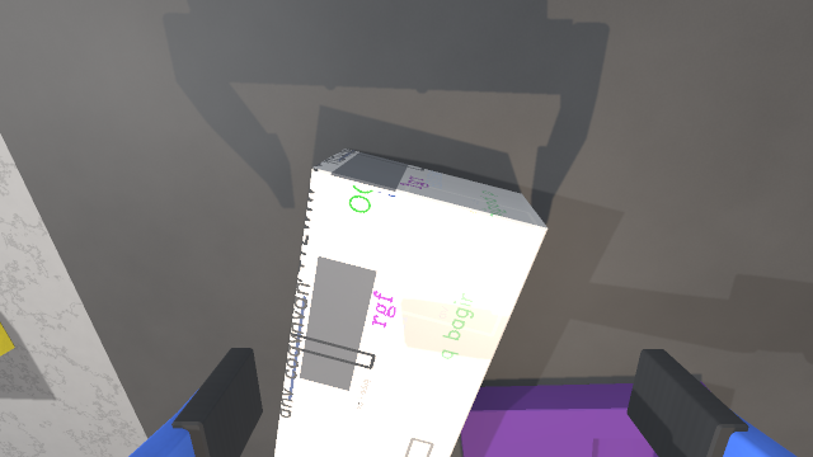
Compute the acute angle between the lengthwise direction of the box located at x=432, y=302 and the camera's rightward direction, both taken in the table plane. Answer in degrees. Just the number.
77

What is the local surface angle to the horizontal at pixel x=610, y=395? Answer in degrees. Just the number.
90

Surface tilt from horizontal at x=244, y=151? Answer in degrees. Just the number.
0

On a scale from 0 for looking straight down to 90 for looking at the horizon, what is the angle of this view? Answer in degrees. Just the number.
22

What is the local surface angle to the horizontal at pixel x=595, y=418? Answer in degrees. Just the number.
0

